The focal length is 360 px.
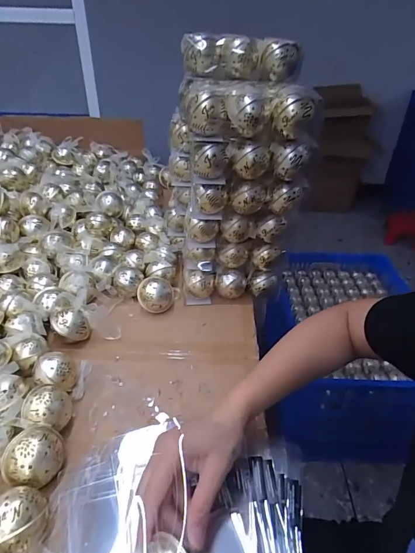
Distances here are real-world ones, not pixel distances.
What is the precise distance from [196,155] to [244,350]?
0.966 feet

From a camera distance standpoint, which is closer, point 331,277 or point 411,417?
point 411,417

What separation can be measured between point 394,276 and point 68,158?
1274 millimetres

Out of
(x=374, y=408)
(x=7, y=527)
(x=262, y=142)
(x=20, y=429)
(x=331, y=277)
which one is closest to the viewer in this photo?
(x=7, y=527)

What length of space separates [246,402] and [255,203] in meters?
0.286

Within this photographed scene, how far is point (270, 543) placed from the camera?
0.347 meters

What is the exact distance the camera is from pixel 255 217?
573 mm

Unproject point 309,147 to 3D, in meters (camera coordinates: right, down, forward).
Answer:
(0.139, -0.175, 0.495)

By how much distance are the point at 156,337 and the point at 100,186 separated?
1.391 ft

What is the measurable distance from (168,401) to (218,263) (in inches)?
10.38

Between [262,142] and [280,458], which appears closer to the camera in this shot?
[280,458]

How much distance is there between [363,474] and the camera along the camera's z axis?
1.160 metres

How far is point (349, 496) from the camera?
1.111 m

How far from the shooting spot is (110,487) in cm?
37.1

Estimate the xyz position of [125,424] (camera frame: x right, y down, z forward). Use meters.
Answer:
(-0.101, 0.184, 0.453)

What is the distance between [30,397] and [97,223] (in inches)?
15.25

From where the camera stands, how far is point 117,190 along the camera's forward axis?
921 millimetres

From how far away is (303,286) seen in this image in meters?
1.420

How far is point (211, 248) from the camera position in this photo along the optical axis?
0.605 m

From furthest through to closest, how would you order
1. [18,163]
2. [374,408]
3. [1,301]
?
[374,408], [18,163], [1,301]

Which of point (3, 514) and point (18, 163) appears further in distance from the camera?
point (18, 163)

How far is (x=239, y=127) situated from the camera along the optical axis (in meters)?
0.474

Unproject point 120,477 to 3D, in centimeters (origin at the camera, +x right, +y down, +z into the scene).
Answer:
(-9.1, 20.9, 37.8)
